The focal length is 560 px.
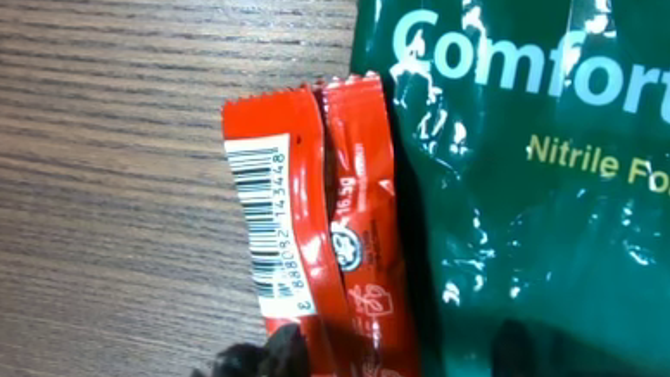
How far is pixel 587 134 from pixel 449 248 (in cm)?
2.9

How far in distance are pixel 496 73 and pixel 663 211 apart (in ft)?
0.099

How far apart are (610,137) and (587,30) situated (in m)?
0.015

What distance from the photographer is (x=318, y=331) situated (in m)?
0.097

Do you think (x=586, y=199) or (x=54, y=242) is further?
(x=54, y=242)

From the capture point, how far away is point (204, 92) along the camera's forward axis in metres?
0.117

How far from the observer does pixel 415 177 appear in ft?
0.296

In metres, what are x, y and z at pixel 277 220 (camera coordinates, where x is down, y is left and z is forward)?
(0.005, 0.009, 0.095)

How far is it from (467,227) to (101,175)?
0.085 meters

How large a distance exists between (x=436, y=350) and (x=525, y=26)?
0.056 meters

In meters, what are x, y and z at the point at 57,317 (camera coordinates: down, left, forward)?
(0.031, 0.067, 0.148)

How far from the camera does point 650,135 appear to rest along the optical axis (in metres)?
0.069

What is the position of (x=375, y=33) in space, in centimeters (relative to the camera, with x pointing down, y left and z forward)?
(-2.5, -0.7, 9.0)

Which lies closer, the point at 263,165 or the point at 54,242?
the point at 263,165

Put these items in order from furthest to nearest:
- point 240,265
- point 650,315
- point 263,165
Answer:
point 240,265 > point 263,165 > point 650,315

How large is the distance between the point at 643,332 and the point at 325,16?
0.075 meters

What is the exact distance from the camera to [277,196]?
0.310ft

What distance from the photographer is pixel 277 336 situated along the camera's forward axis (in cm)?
9.1

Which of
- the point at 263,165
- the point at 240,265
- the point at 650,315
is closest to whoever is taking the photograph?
the point at 650,315

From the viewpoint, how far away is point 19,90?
0.437 ft

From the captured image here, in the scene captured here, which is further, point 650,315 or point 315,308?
point 315,308

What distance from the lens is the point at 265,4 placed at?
10.7 centimetres

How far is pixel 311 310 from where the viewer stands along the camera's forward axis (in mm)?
97
